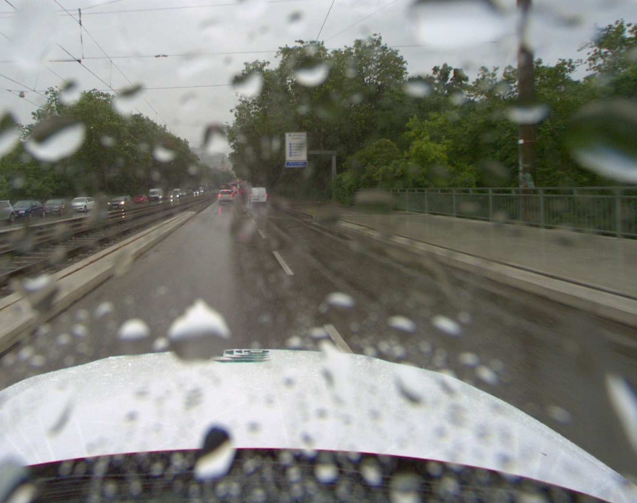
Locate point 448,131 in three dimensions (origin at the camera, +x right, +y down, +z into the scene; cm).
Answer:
(773, -738, 2800)

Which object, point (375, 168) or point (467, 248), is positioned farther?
point (375, 168)

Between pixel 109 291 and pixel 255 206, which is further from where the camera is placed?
pixel 255 206

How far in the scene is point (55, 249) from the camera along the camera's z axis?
10054mm

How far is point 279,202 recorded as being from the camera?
38.8 m

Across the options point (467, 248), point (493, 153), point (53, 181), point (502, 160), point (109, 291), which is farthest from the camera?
point (53, 181)

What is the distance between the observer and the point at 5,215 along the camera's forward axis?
23774mm

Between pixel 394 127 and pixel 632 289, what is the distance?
28569 mm

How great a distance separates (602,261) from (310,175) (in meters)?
33.9

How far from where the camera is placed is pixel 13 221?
2480cm

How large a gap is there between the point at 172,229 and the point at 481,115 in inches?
782

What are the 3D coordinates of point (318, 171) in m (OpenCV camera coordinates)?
(-0.26, -7.54, 41.16)

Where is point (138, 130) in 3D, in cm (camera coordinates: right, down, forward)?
(-3141, -2047, 6853)

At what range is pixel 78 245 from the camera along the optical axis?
10.9 meters

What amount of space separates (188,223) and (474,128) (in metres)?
17.7

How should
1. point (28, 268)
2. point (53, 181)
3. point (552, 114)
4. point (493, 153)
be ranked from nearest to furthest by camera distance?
point (28, 268), point (552, 114), point (493, 153), point (53, 181)

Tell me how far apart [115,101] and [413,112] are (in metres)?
52.7

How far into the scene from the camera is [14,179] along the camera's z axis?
45933 mm

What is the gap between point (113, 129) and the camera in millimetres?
49649

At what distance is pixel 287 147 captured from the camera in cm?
3782

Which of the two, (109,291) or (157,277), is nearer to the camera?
(109,291)

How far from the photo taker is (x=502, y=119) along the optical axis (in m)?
24.8

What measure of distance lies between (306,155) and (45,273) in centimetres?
3286
